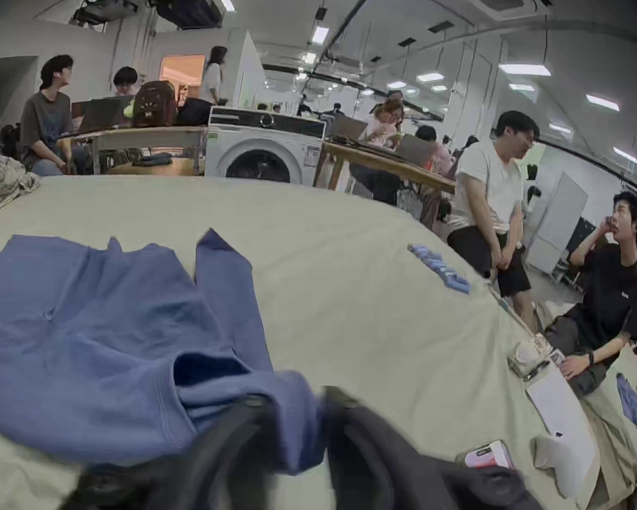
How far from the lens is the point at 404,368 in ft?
0.872

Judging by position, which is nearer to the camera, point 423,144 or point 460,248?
point 460,248

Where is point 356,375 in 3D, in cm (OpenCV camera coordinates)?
(4.3, 12.9, 24.4)

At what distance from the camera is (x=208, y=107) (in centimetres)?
110.4

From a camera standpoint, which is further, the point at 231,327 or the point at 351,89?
the point at 351,89

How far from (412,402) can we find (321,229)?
411 mm

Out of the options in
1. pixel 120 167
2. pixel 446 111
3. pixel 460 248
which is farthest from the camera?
pixel 446 111

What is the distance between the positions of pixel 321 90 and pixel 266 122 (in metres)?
6.918

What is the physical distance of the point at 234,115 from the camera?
3.479 feet

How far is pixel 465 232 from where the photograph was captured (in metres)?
1.096

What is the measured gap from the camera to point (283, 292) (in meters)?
0.334

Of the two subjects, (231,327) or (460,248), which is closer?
(231,327)

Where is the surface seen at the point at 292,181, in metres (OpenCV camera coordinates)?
(-0.136, -0.401, 1.299)

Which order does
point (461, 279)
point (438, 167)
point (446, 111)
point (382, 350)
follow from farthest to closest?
1. point (446, 111)
2. point (438, 167)
3. point (461, 279)
4. point (382, 350)

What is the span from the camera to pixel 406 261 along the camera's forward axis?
53.2cm

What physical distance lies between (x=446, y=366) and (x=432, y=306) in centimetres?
13.8

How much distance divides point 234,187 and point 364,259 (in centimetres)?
50.2

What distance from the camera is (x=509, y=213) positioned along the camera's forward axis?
1.084 meters

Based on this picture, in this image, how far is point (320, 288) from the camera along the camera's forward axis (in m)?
0.363

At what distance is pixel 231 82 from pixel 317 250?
6136mm

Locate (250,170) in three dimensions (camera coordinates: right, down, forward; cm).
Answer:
(-35.8, -45.6, 124.3)

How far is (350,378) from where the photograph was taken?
0.780 feet

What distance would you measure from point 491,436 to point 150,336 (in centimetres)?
40.6
